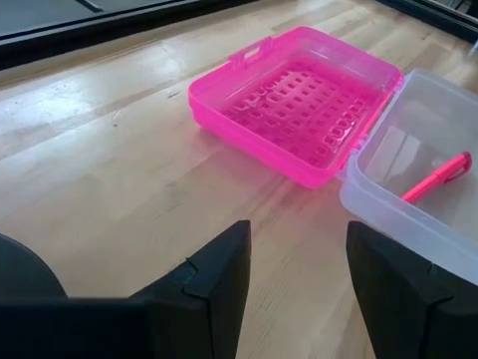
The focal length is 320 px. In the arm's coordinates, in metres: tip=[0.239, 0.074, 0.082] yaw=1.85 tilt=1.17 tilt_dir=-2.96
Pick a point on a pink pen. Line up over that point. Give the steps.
Pink pen: pixel (438, 176)
Spot straight below the gripper: (256, 336)
Error right in the picture ≈ 0.139 m
Error up in the picture ≈ 0.128 m
Picture right, in the arm's axes = (cos(yaw), sin(yaw)) = (cos(1.85), sin(1.85)) = (-0.276, 0.961)
Picture up, in the arm's axes = (-sin(yaw), cos(yaw)) = (-0.961, -0.276)
Move = error right × picture right + error up × picture up = 0.139 × (-0.276, 0.961) + 0.128 × (-0.961, -0.276) = (-0.161, 0.098) m
New position = tip + move = (0.239, 0.074) + (-0.161, 0.098) = (0.078, 0.172) m
Distance to move = √((-0.161)² + 0.098²) = 0.188 m
Lined up before moving (within 0.02 m)? 0.188 ≥ 0.02, so no
